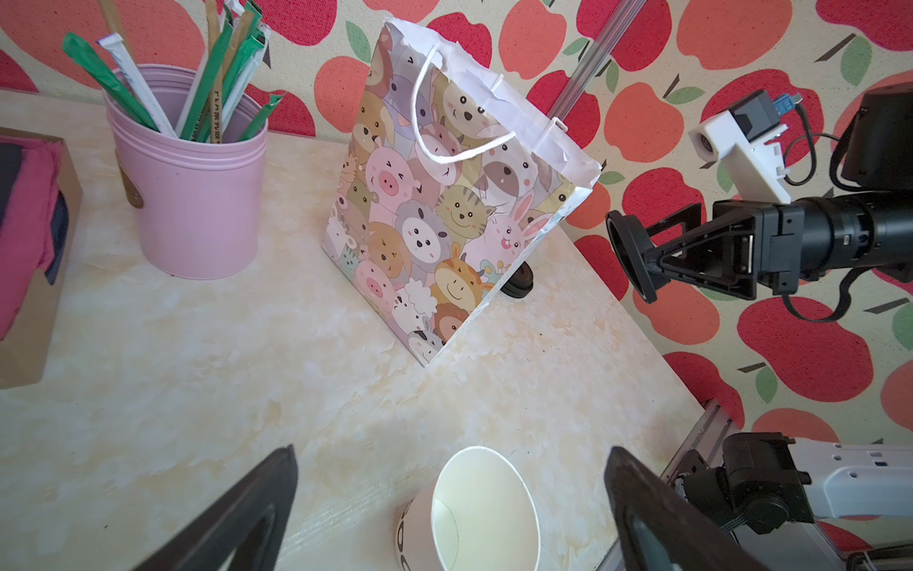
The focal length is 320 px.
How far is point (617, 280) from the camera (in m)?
0.823
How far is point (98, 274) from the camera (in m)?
0.299
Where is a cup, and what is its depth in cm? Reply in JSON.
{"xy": [467, 526], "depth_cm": 31.5}
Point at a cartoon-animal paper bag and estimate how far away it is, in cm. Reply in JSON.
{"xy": [464, 175], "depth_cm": 28.0}
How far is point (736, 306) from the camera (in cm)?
64.7
